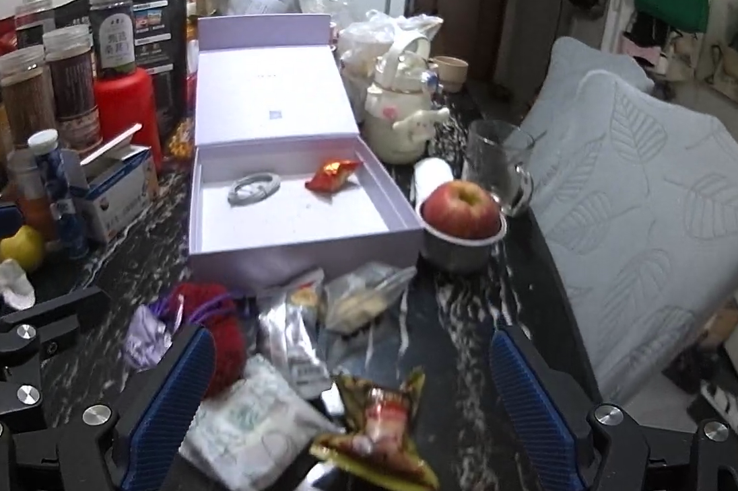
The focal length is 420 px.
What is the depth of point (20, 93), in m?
0.314
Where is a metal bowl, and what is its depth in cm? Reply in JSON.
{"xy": [458, 255], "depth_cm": 39.6}
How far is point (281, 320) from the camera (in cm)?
31.0
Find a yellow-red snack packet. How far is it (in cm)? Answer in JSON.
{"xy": [381, 435], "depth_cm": 22.0}
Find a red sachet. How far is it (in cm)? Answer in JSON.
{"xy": [332, 175], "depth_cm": 52.0}
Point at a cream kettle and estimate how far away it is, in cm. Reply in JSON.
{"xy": [401, 105], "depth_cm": 55.4}
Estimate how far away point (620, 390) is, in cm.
38.8
